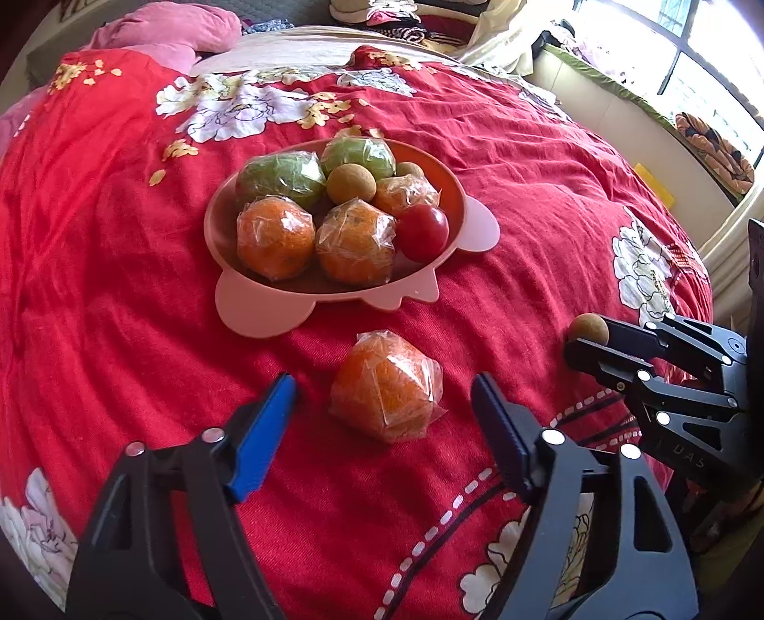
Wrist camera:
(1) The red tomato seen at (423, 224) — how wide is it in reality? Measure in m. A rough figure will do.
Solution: It's about 0.03 meters across.
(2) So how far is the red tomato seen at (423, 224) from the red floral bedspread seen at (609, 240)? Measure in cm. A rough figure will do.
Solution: That's roughly 17 centimeters.
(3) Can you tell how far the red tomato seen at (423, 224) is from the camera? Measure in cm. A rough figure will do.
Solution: Depth: 14 centimeters.
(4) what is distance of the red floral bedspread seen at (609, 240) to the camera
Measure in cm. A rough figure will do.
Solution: About 19 centimeters from the camera.
